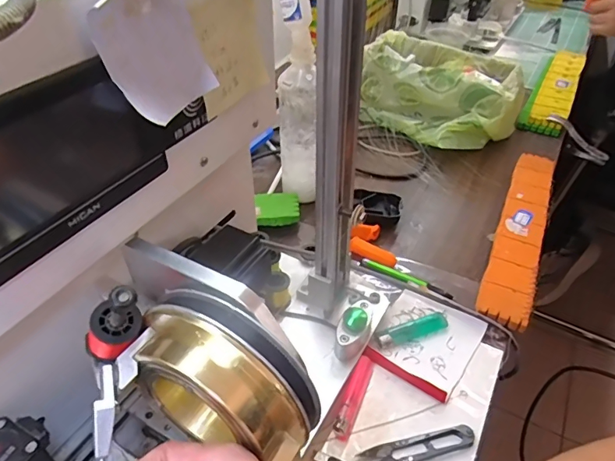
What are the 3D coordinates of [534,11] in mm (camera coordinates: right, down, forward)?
(572, -553, 1165)

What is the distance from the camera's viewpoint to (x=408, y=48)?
87.3 centimetres

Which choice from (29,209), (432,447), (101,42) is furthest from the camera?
(432,447)

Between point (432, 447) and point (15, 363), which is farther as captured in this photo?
point (432, 447)

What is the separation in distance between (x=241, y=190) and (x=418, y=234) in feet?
0.820

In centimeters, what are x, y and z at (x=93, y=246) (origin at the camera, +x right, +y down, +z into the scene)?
(-13.8, 1.0, 30.0)

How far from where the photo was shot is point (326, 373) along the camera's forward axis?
542 mm

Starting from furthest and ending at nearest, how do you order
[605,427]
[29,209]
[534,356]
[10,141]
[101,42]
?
[534,356] > [605,427] > [10,141] > [29,209] > [101,42]

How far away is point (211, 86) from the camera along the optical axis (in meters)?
0.314

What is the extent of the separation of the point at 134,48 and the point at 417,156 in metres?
0.544

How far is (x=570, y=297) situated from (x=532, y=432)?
39.2 centimetres

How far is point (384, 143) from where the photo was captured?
29.80 inches

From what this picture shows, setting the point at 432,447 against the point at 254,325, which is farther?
the point at 432,447

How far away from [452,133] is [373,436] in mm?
490

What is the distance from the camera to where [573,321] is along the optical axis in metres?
1.245

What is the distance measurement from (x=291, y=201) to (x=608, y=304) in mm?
1059

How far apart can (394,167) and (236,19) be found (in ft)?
1.409

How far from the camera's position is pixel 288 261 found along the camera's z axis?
0.552m

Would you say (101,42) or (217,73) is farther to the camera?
(217,73)

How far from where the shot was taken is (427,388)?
1.420 ft

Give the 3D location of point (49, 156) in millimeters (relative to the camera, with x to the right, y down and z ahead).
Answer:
(-186, -54, 334)

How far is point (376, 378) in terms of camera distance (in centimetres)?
45.1

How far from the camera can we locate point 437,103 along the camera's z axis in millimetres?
755
